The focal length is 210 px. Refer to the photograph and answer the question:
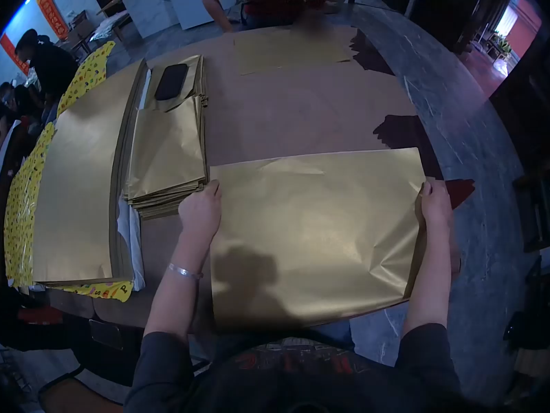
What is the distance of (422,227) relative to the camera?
36.6 centimetres

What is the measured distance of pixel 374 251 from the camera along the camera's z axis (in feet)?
1.256

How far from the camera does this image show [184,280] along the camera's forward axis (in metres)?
0.315

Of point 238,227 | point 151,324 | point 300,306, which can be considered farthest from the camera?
point 238,227

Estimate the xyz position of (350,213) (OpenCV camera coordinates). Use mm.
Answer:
(152, 13, 408)

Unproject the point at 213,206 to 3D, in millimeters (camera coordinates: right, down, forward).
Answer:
(-112, 0, 372)

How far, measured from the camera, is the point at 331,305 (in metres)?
0.346

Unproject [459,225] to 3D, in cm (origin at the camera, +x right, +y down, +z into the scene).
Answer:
(95.7, 9.6, 78.1)

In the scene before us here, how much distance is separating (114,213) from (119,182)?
0.257ft

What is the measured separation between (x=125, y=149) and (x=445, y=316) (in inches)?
30.16

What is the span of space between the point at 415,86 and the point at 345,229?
4.955ft

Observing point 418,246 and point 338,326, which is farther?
point 338,326

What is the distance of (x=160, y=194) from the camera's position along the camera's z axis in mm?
380

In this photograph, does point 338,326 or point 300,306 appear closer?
point 300,306

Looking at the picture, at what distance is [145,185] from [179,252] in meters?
0.159

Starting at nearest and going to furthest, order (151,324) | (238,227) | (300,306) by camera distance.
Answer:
(151,324), (300,306), (238,227)

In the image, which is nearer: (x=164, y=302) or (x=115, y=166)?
(x=164, y=302)

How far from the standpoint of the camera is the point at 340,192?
1.377ft

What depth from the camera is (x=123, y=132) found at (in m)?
0.406

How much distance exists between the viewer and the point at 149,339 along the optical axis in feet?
0.778

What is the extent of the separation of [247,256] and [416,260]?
340mm

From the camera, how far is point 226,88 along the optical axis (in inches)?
20.05

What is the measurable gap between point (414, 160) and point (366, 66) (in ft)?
1.157
